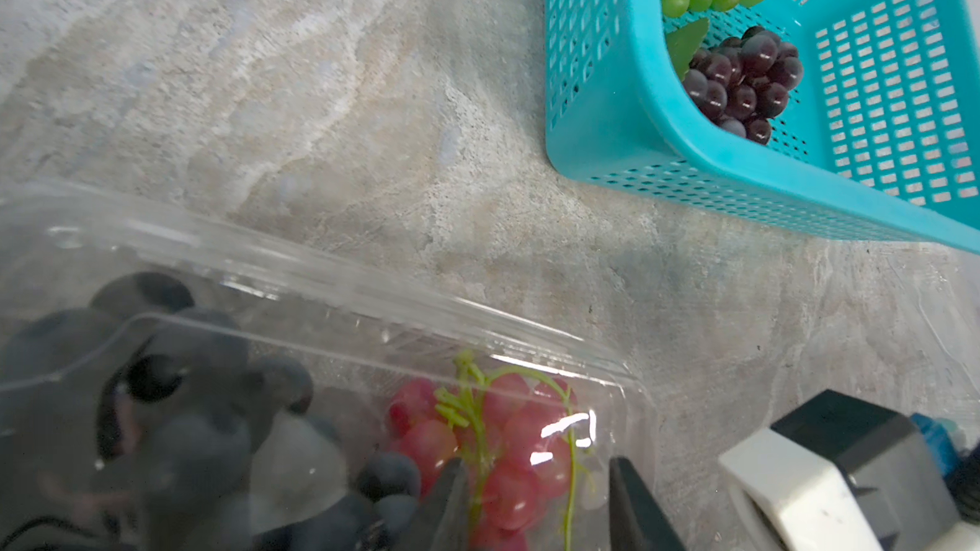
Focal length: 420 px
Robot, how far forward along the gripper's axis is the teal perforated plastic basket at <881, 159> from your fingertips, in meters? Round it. About 0.26 m
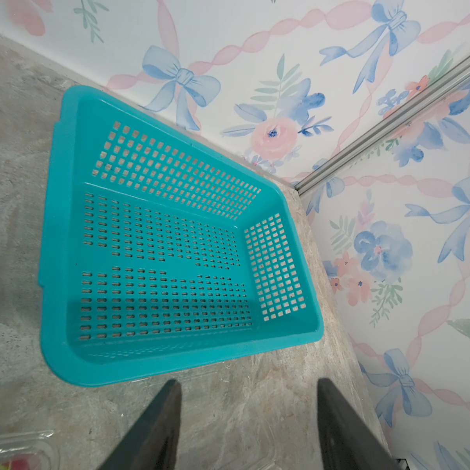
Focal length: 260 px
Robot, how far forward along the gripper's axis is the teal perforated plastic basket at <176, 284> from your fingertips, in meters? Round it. About 0.24 m
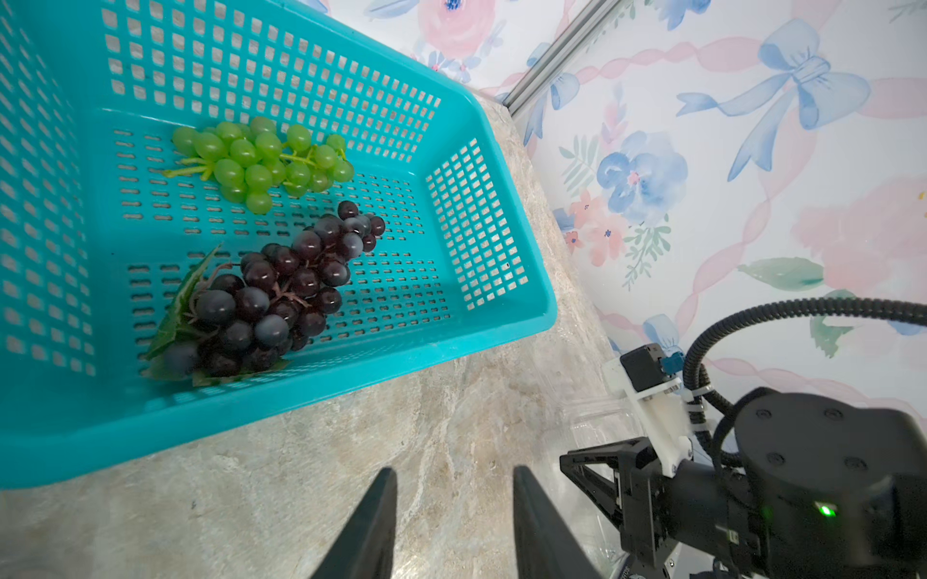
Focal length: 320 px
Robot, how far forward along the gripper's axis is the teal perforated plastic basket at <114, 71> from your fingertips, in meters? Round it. About 0.19 m
